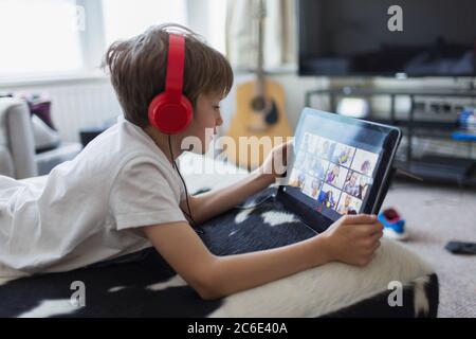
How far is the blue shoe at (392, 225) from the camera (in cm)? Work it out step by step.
Edges: (392, 207), (392, 238)
True span across the view: about 13.4 cm
Span in the image = 238 - 207 = 31 px
Focal length: about 440 px
Distance from the camera = focal length * true span / span in the image = 440 * 13.4 / 31 = 190.2 cm
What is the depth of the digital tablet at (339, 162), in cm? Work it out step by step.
Edges: (352, 117), (318, 232)
True span across the view: about 22.4 cm
Span in the image = sqrt((352 - 318)^2 + (232 - 117)^2) = 120 px
Distance from the camera = focal length * true span / span in the image = 440 * 22.4 / 120 = 82.1 cm
